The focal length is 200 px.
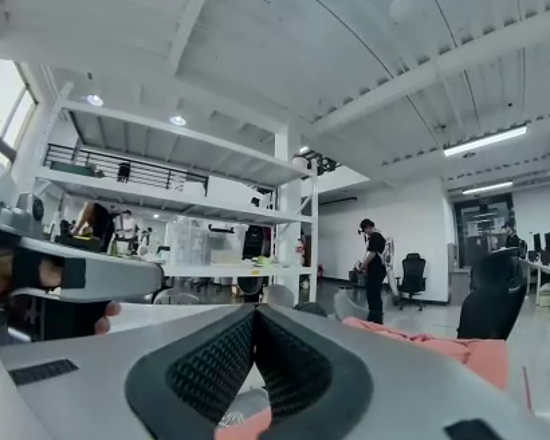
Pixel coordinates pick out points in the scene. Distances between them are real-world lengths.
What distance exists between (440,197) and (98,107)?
5.55 meters

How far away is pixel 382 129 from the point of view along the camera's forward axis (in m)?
2.63

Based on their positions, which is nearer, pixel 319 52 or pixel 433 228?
pixel 319 52

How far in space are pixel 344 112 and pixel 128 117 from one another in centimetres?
224.3

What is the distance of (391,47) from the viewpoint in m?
1.33

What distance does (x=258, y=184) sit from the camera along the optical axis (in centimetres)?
211.9

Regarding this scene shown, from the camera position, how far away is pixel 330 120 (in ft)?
7.74

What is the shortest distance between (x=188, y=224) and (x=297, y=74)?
5.983 feet

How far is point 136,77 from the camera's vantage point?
4.586 ft

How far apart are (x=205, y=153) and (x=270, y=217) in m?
0.71

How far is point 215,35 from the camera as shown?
4.255 ft

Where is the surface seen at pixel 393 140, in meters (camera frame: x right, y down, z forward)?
(1.938, -1.251, 2.892)

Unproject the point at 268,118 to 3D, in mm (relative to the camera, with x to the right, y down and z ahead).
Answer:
(-58, -1161, 2150)

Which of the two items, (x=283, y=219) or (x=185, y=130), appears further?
(x=283, y=219)

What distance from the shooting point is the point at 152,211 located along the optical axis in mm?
1463

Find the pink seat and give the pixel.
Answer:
(459, 353)

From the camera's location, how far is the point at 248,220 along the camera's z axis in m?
1.94

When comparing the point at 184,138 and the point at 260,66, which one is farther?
the point at 260,66
